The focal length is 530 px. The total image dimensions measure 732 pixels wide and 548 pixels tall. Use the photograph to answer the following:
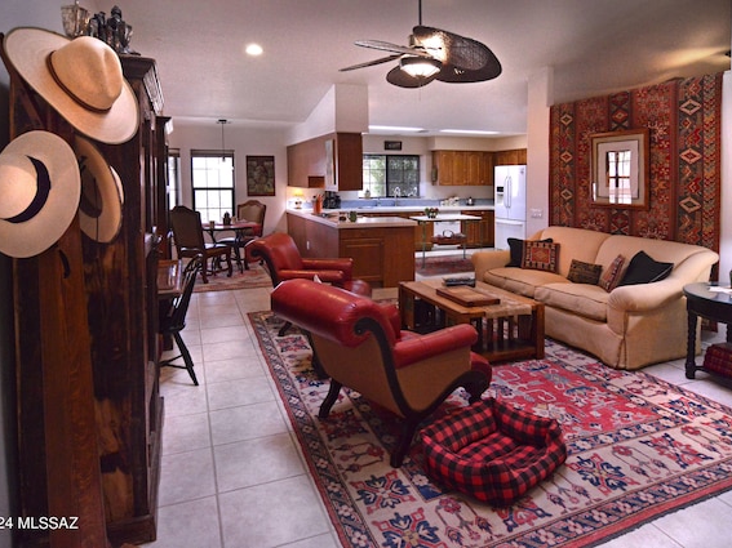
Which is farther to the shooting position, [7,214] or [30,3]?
[30,3]

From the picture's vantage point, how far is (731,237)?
13.3 feet

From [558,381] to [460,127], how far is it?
22.3ft

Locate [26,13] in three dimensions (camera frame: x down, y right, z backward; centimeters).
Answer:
(-103, -134, -213)

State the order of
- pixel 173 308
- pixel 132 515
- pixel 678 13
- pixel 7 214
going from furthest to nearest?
pixel 678 13
pixel 173 308
pixel 132 515
pixel 7 214

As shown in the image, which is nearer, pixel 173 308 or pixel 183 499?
pixel 183 499

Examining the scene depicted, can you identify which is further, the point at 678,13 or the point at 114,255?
the point at 678,13

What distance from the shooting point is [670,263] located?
4126 millimetres

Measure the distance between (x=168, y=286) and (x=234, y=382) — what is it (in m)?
0.84

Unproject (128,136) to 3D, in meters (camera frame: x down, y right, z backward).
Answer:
(-0.39, -0.66, -1.49)

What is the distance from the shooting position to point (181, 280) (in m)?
3.83

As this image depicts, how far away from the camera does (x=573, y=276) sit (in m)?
4.86

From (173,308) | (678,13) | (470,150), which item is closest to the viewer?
(173,308)

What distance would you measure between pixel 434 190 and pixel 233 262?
15.5 ft

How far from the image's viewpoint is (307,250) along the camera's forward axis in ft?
28.0

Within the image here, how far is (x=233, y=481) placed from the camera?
8.20 ft

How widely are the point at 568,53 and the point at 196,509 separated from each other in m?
5.52

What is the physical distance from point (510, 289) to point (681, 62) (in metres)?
3.37

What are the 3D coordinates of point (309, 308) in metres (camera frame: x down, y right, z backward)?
(0.16, -0.26, -2.45)

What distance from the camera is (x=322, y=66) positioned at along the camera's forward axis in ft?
20.3

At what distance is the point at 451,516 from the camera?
2.19 m

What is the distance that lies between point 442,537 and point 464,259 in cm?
771

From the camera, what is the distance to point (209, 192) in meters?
10.1
